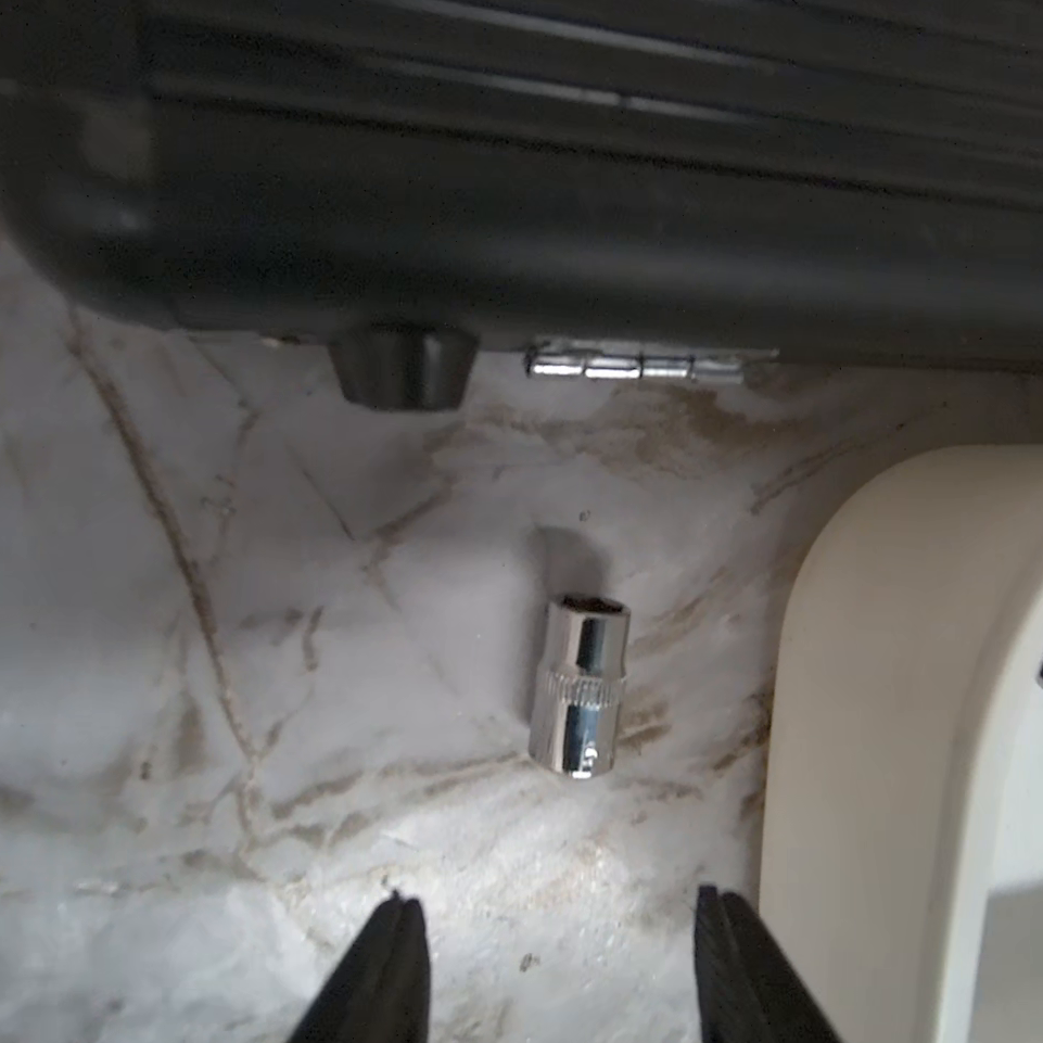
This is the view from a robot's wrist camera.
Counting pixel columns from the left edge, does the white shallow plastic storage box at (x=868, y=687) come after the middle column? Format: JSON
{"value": "yes"}
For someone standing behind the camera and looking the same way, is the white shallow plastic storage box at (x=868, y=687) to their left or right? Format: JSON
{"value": "right"}
